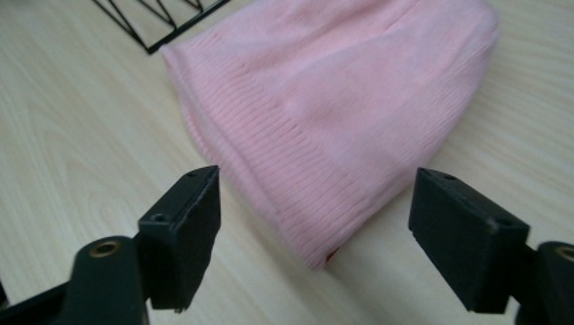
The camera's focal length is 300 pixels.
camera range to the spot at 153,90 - 0.241m
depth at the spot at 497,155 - 0.177m
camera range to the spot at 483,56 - 0.182m
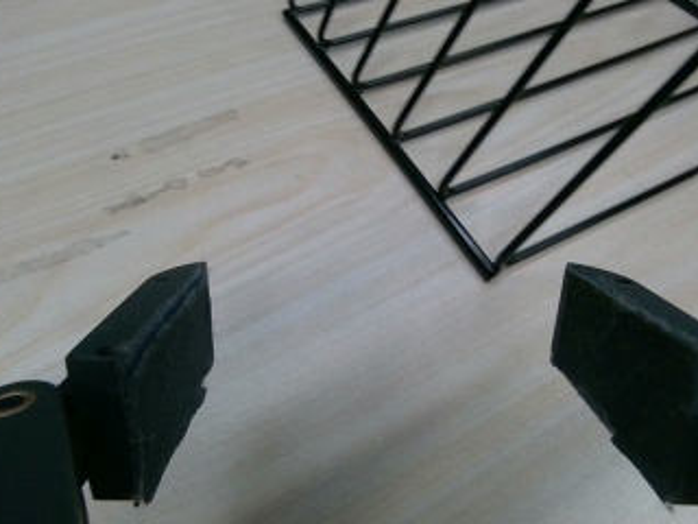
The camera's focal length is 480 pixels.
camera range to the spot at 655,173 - 0.185m
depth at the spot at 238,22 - 0.224m
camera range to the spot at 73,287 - 0.151m
